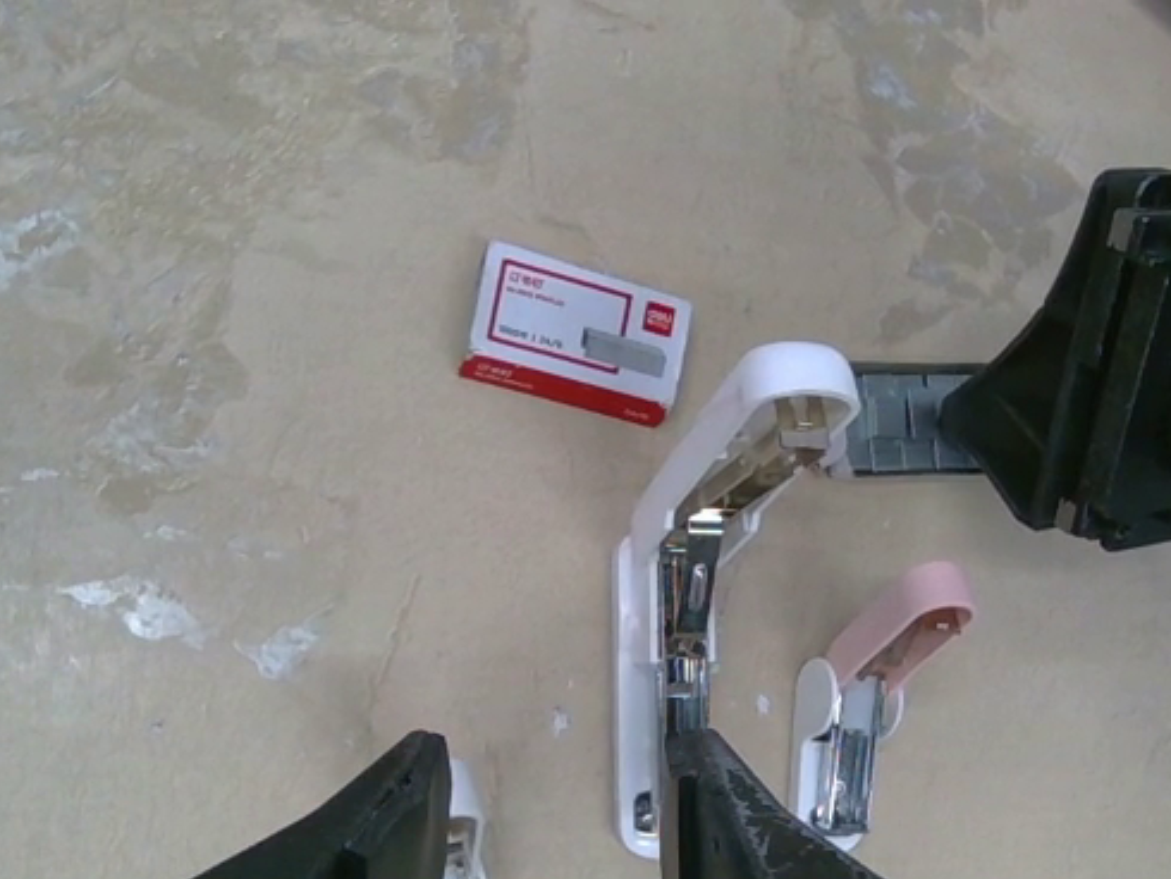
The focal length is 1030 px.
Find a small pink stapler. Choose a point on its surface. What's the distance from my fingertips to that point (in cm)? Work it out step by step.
Where the fingertips would meet: at (568, 754), depth ≈ 14.8 cm
Small pink stapler: at (921, 612), depth ≈ 29.5 cm
Ahead = object depth - fingertip depth = 29.5 - 14.8 = 14.7 cm
Right of the fingertips ≈ 9.3 cm
Down from the fingertips ≈ -1.6 cm
Distance = √(ahead² + right² + down²) = √(14.7² + 9.3² + (-1.6)²) = 17.5 cm
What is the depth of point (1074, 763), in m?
0.39
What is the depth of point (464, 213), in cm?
32.9
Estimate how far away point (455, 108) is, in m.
0.33
